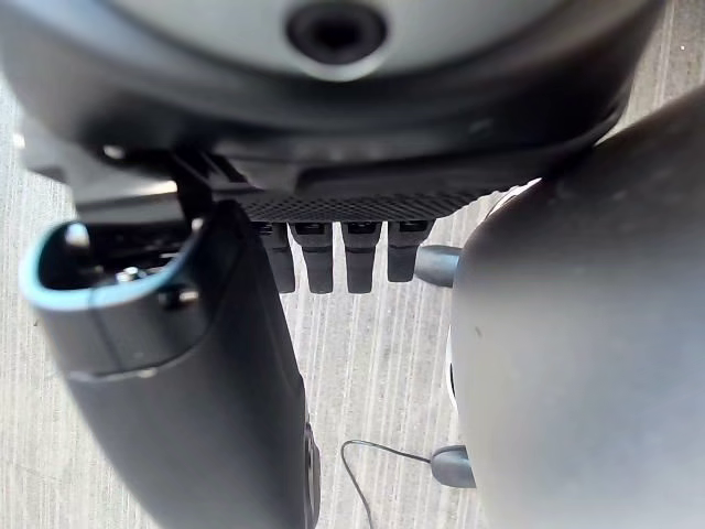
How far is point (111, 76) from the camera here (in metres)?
0.039

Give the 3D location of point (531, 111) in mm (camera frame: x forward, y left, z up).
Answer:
(54, -29, 27)

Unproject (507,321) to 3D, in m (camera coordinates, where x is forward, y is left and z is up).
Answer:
(0.083, -0.039, -0.011)

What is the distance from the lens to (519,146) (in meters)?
0.061

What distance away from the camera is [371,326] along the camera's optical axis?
575 mm

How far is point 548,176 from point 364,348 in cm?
52.3

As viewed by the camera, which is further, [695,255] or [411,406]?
[411,406]

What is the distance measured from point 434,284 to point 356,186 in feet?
1.626

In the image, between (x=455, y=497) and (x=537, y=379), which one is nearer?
(x=537, y=379)

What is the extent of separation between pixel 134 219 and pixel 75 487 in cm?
108.0

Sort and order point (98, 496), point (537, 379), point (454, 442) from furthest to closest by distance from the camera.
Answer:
point (98, 496) > point (454, 442) > point (537, 379)

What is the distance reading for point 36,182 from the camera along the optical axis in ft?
2.392

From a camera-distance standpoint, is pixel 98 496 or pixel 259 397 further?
pixel 98 496

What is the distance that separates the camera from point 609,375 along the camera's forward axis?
61 mm

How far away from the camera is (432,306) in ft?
1.801

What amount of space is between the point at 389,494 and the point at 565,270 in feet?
2.119

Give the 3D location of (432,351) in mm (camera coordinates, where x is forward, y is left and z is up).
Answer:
(554, -134, -125)

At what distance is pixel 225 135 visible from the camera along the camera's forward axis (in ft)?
0.162

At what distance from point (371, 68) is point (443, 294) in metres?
0.524

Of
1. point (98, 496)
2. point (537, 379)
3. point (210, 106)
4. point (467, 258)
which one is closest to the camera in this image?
point (210, 106)

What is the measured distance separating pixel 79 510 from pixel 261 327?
1096 mm

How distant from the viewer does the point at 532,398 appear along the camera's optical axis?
0.075 m

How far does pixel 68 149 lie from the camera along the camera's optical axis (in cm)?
4.7
